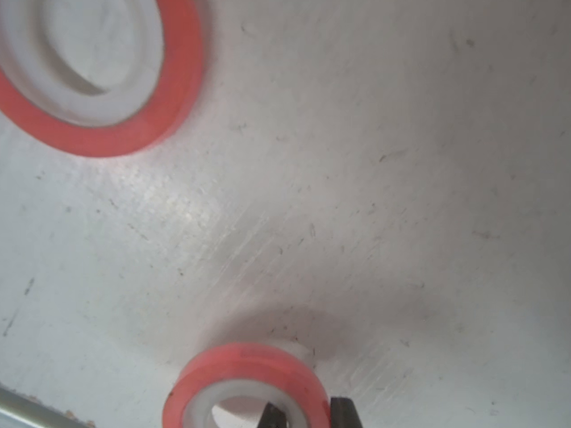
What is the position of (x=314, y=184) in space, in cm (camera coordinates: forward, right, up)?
(8.9, 0.9, 0.8)

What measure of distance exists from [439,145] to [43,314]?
5.22 inches

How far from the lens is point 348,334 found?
10.4 cm

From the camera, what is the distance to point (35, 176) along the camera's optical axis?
8.3cm

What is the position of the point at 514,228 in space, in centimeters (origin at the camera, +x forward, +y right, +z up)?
(9.8, 7.5, -0.5)

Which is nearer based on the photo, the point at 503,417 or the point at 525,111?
the point at 525,111

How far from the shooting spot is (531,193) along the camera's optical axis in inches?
3.77

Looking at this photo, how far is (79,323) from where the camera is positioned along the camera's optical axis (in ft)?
0.313

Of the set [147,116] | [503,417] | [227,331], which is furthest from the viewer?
[503,417]

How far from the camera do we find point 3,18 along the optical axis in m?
0.073

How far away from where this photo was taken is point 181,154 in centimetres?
8.5

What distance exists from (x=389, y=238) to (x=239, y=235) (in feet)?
0.155

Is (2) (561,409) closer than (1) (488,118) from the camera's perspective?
No

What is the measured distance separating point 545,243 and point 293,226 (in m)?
0.085

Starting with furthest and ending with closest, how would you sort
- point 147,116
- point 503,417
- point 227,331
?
point 503,417 > point 227,331 > point 147,116

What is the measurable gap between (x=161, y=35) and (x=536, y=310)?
146 mm

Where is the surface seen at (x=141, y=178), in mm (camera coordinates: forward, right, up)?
(86, -41, 9)

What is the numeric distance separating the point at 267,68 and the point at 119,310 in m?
0.083

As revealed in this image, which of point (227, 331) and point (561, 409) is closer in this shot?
point (227, 331)

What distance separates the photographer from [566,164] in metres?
0.094

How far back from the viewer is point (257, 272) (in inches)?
3.75

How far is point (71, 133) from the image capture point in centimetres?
7.9

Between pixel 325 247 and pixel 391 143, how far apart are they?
0.035 metres
